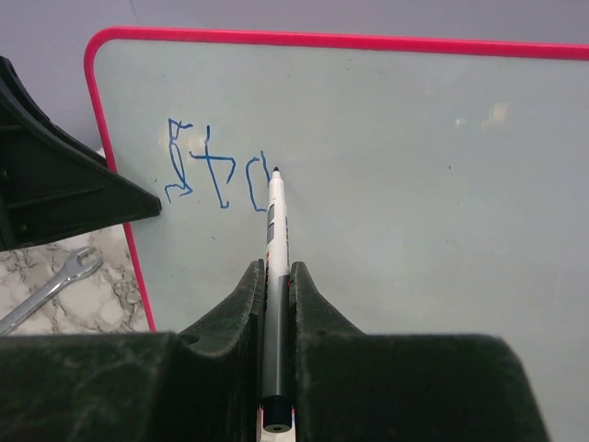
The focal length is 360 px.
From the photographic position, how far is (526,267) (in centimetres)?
21.1

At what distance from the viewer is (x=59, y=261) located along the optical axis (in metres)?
0.46

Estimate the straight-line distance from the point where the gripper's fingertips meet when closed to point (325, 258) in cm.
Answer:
8.9

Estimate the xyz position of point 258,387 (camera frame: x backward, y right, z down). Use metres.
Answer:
(-0.093, -0.010, 0.042)

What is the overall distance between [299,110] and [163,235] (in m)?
0.13

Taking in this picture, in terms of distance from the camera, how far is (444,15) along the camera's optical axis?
37.8 centimetres

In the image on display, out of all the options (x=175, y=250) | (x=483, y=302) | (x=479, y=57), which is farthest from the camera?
(x=175, y=250)

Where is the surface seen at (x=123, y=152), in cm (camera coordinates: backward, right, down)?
(-22.5, -10.9, -4.5)

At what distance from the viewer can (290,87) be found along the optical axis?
189 mm

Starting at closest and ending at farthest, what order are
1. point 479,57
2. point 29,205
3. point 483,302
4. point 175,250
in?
1. point 479,57
2. point 29,205
3. point 483,302
4. point 175,250

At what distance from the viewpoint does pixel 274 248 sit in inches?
5.89

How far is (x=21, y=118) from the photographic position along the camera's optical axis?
0.584 feet

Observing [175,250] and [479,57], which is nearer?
[479,57]

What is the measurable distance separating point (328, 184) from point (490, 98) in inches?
3.65

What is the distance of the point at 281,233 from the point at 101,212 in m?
0.12

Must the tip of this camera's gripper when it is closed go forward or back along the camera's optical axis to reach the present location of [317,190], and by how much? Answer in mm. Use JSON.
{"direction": "forward", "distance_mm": 64}

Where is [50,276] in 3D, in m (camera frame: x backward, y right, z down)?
(-0.443, -0.308, 0.066)

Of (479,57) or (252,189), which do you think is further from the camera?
(252,189)

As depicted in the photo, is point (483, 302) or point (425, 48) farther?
point (483, 302)

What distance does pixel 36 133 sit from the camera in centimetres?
18.4

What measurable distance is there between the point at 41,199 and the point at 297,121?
146 mm

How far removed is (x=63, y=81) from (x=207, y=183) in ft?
1.60

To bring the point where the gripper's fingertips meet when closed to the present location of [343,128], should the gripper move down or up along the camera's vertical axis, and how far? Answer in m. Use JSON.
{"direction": "up", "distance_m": 0.071}

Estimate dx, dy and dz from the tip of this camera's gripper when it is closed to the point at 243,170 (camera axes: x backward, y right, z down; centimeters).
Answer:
(-6.8, -2.7, -5.1)

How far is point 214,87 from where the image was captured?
197 mm

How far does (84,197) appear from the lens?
208 millimetres

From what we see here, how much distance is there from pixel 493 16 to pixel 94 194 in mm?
396
